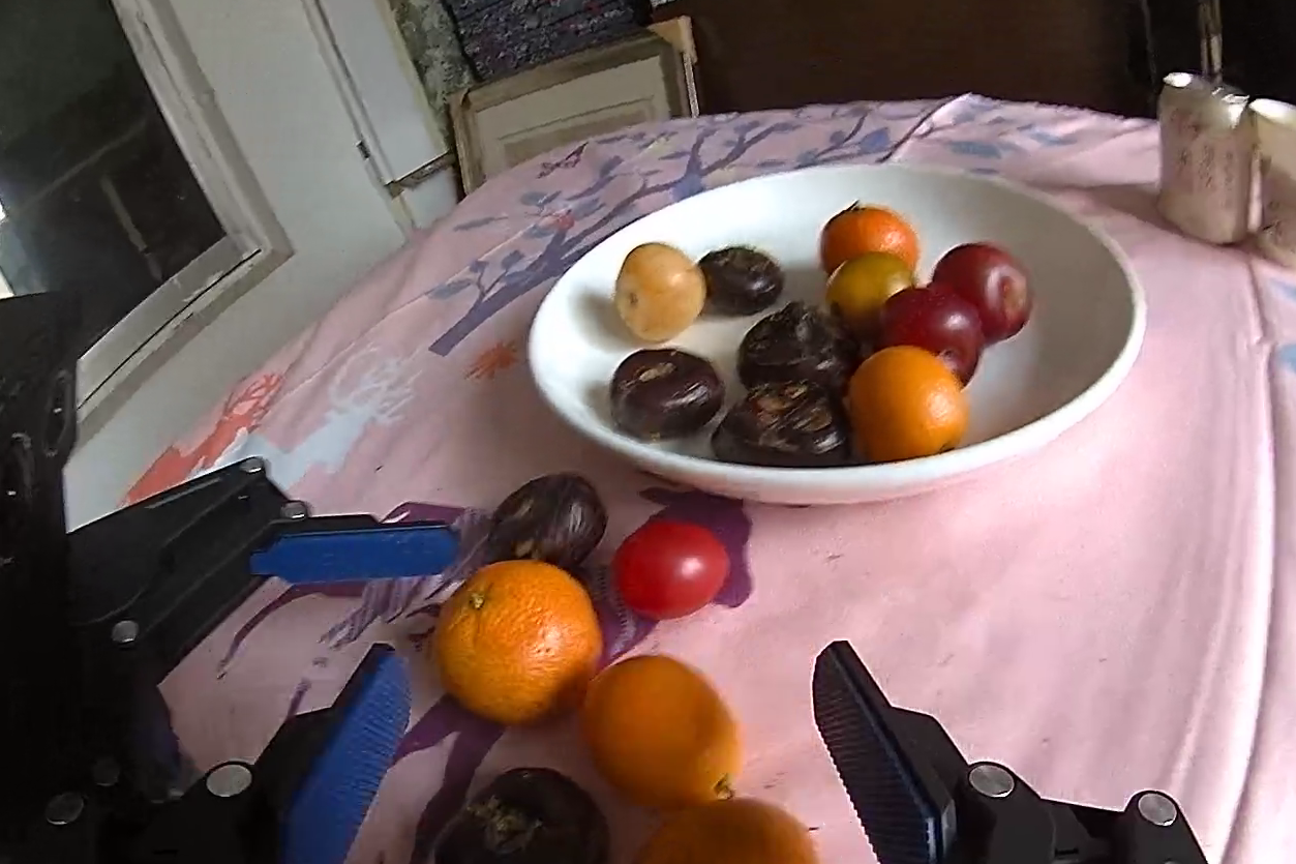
Suppose the picture is shown in a mirror. Does the white plate at 1044,380 then appear on the right?
No
To set a sponge in the same half of the image as the part of the white plate at 1044,380, should the robot put it in the left or right half?
Right
